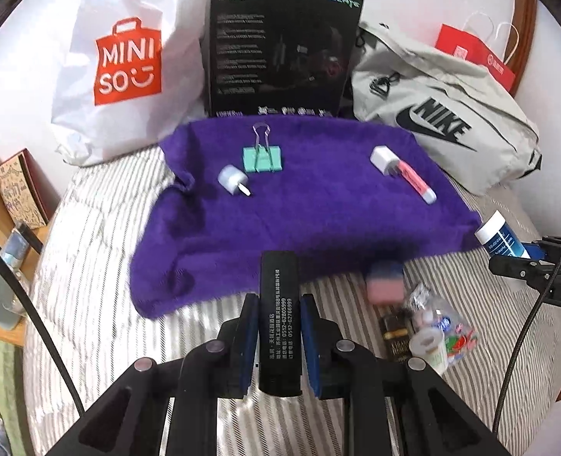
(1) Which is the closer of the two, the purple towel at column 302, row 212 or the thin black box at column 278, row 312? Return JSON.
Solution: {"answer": "thin black box"}
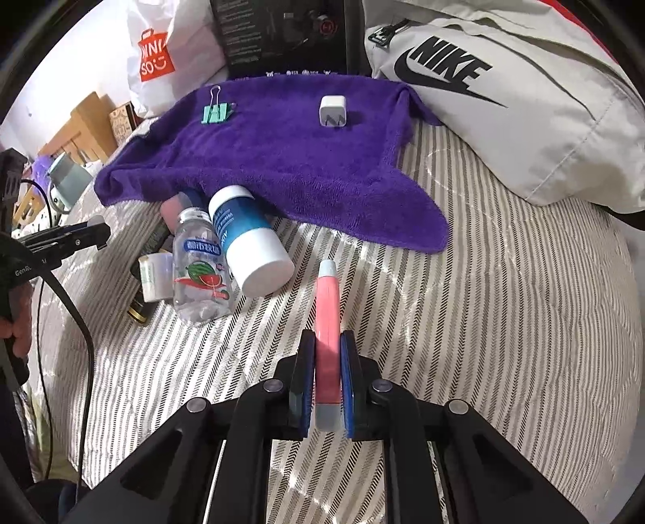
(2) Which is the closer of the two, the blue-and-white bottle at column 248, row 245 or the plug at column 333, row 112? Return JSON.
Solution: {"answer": "blue-and-white bottle"}
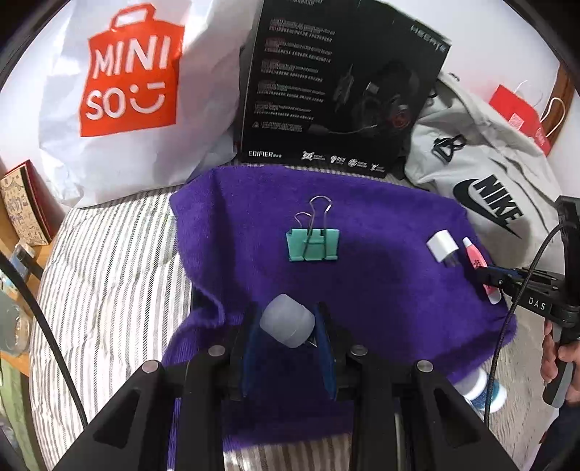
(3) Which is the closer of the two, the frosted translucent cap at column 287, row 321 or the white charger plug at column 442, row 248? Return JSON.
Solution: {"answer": "frosted translucent cap"}
